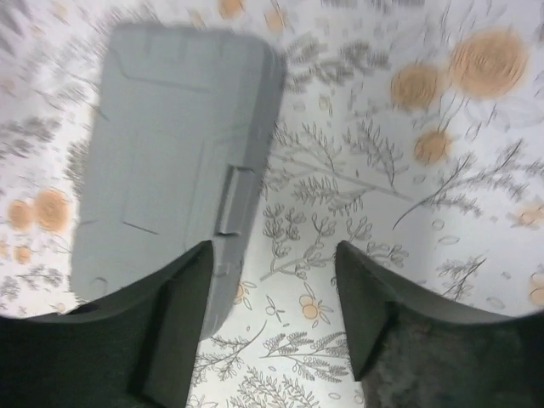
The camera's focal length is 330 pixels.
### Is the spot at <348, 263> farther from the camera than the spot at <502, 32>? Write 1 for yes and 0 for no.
0

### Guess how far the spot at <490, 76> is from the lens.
About 7.6 inches.

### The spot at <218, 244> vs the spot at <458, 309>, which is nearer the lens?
The spot at <458, 309>.

